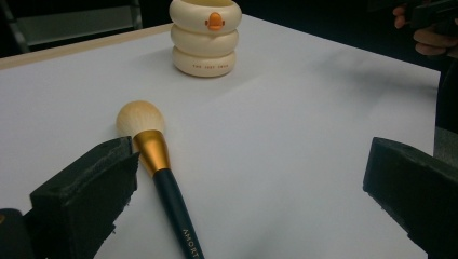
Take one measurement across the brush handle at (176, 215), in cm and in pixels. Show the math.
Physical size ≈ 1.5 cm
Edges: (168, 219), (187, 211)
Apparent size = √((187 − 168)² + (219 − 211)²) = 21 px
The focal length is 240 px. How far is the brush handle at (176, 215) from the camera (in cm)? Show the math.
Depth = focal length × physical size ÷ apparent size = 240 × 1.5 ÷ 21 = 17.1 cm
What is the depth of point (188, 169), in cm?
22.2
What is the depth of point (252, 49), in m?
0.47
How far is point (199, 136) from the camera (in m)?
0.26
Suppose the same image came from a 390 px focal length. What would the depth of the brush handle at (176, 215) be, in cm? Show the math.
Depth = focal length × physical size ÷ apparent size = 390 × 1.5 ÷ 21 = 27.9 cm
